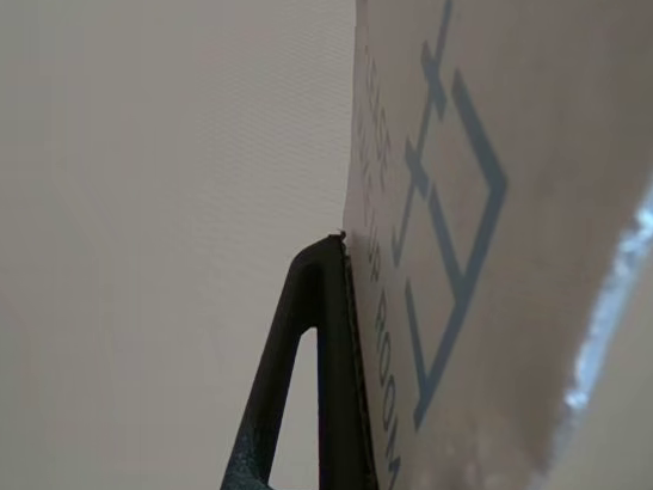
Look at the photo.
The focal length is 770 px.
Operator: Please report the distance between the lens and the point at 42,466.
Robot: 614 millimeters
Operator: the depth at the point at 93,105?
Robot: 435 millimeters
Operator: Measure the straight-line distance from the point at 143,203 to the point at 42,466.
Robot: 277 millimeters
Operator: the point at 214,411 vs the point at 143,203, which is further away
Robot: the point at 214,411
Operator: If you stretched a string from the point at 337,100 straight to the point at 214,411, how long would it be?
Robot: 282 millimeters
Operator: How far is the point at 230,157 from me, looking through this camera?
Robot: 473 millimeters
